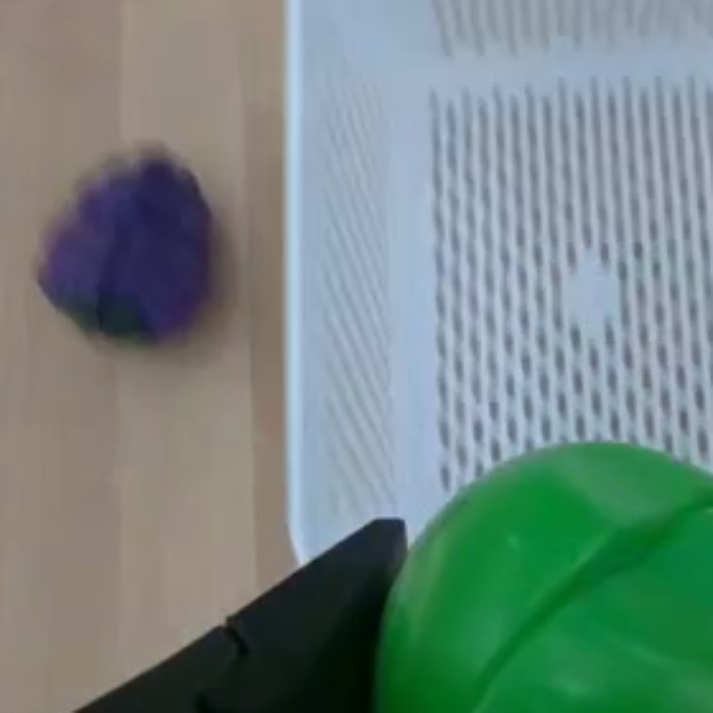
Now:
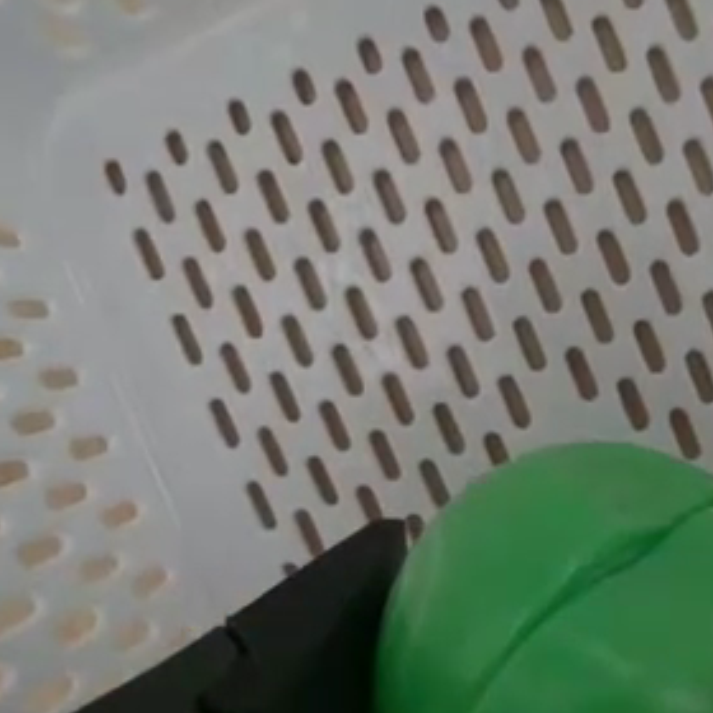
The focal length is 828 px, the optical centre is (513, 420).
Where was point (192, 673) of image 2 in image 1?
on the gripper
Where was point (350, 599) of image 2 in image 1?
on the gripper
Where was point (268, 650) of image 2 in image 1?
on the gripper
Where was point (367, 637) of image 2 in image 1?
on the gripper
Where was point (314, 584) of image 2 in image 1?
on the gripper
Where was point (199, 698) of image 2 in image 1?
on the gripper
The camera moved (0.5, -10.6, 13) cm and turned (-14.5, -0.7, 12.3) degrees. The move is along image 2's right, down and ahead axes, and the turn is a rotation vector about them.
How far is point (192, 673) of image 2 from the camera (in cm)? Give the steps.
Match in image 1: it moves with the camera, so can't triangulate
Estimated depth ≈ 6.6 cm
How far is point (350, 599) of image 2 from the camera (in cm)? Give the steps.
Match in image 1: it moves with the camera, so can't triangulate
Estimated depth ≈ 8.2 cm
